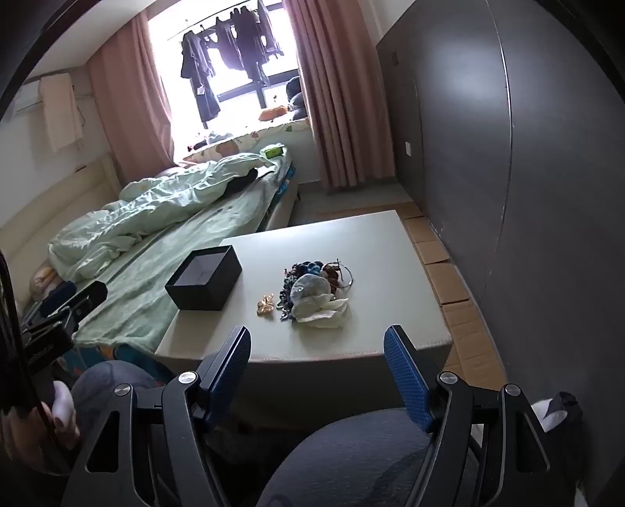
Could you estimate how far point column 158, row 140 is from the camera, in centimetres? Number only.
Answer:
153.6
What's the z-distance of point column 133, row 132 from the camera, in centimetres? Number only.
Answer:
149.7
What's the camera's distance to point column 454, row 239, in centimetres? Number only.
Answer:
92.3
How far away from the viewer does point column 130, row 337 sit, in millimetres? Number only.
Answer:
362
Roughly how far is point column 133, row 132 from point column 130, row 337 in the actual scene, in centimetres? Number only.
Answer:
224.9
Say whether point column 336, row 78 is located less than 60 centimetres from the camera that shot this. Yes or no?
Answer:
No
